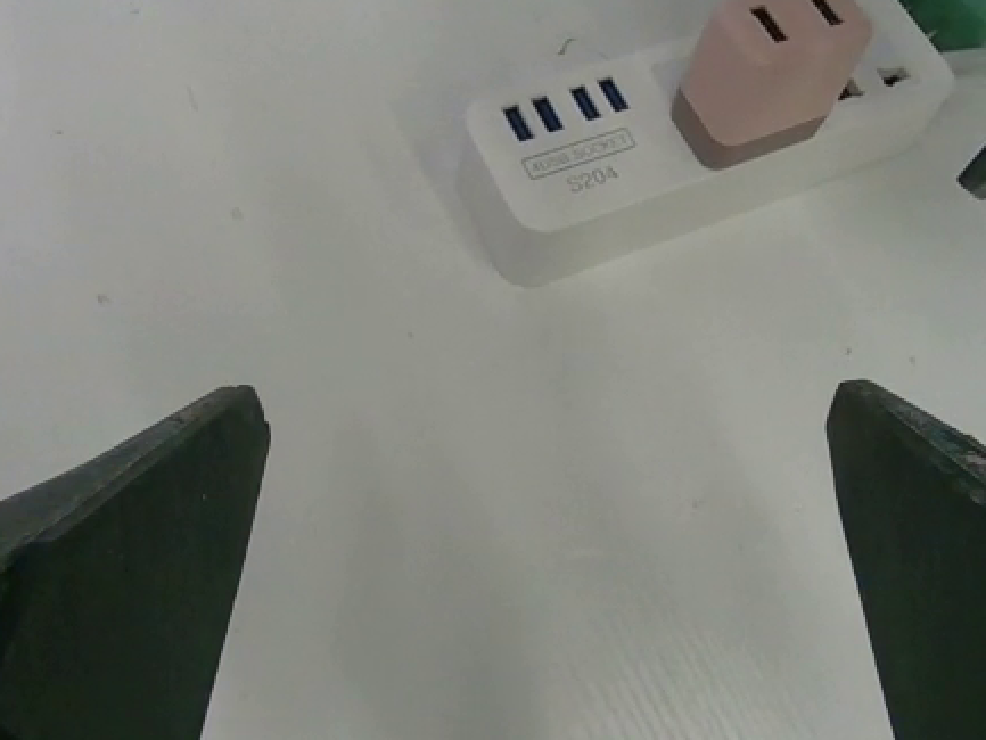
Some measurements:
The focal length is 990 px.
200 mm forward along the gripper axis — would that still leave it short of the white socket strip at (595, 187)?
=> no
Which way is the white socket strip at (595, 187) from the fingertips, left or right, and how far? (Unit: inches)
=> Around 0.5 in right.
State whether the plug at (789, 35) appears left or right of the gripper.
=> Right, as far as I can tell.
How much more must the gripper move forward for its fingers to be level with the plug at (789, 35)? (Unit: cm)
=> 12.7 cm more.
